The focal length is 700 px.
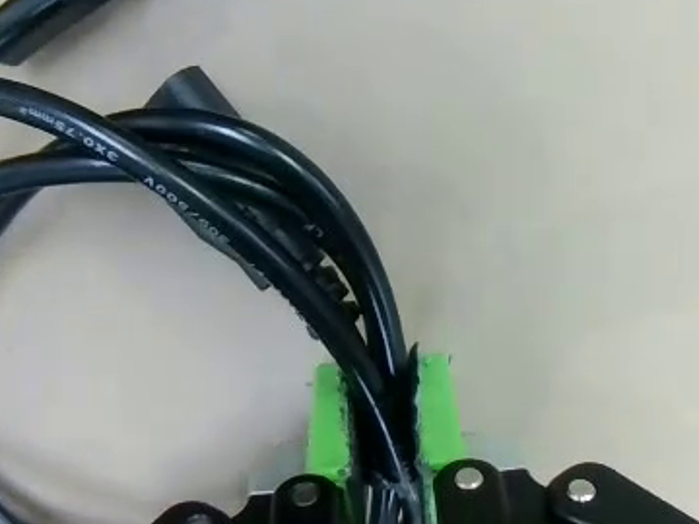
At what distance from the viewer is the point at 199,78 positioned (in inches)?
5.78

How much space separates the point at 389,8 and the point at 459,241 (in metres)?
0.058

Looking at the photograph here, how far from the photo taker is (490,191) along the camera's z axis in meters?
0.166

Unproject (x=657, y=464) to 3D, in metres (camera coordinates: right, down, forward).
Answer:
(0.095, 0.064, 0.199)

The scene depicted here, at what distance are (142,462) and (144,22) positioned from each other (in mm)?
118

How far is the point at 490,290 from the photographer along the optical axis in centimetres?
17.5

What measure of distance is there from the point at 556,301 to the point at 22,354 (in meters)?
0.143

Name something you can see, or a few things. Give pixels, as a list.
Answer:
- held cable [148,171]

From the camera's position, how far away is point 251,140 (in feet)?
0.433

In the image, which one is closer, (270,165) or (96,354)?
(270,165)

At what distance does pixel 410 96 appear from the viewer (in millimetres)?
157

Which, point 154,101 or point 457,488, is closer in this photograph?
point 457,488

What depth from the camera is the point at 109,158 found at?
0.401ft

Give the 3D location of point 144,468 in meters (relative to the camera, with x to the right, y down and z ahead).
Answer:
(-0.059, 0.059, 0.190)

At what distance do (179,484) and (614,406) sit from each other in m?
0.127

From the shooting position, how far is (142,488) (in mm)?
192

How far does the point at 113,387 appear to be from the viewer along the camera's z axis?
0.591 ft

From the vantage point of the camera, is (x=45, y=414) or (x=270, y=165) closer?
(x=270, y=165)
